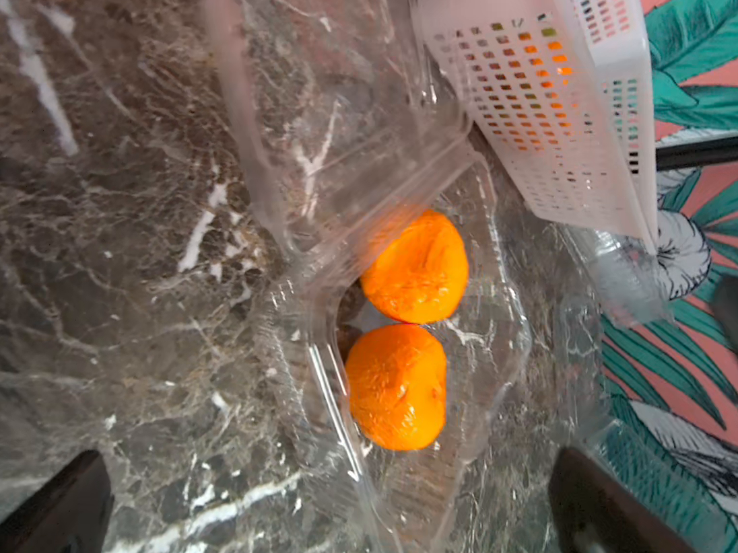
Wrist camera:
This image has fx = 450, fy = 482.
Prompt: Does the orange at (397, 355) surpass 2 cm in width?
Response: Yes

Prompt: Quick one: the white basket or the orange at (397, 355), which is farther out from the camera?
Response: The white basket

